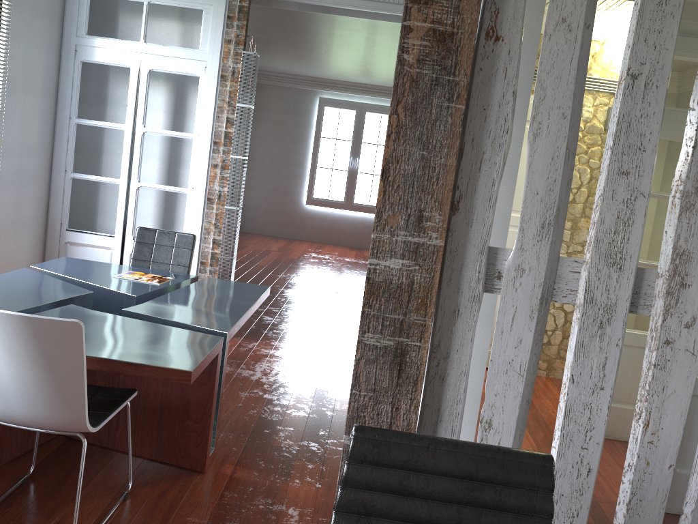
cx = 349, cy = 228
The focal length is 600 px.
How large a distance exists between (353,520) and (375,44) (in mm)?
6634

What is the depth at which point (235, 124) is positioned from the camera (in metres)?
4.70

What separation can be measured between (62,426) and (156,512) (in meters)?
0.66

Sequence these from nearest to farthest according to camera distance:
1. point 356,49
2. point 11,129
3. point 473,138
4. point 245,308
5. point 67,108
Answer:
point 473,138 → point 245,308 → point 11,129 → point 67,108 → point 356,49

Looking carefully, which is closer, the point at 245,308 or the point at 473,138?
the point at 473,138

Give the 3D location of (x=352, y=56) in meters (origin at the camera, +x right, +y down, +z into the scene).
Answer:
(0.05, -2.36, 8.32)

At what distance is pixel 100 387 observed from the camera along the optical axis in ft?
8.58

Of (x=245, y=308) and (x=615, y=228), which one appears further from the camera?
(x=245, y=308)

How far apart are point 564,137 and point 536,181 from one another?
12 centimetres

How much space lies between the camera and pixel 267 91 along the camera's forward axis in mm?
11151

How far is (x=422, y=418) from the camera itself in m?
1.56

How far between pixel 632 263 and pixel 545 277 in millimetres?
212

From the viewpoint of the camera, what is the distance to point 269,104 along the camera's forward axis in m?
11.2

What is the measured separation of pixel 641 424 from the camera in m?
1.54

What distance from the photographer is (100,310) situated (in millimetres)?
3507

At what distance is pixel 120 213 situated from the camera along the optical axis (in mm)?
4810

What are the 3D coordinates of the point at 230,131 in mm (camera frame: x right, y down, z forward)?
(-919, -752, 4688)

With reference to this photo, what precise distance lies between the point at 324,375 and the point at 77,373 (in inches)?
99.7

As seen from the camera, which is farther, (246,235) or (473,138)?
(246,235)

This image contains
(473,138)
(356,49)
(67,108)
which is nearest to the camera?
(473,138)

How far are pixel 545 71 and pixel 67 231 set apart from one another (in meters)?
4.37

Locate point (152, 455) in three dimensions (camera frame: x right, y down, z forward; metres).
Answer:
(-0.96, 1.11, 2.94)

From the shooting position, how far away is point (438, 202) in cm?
146
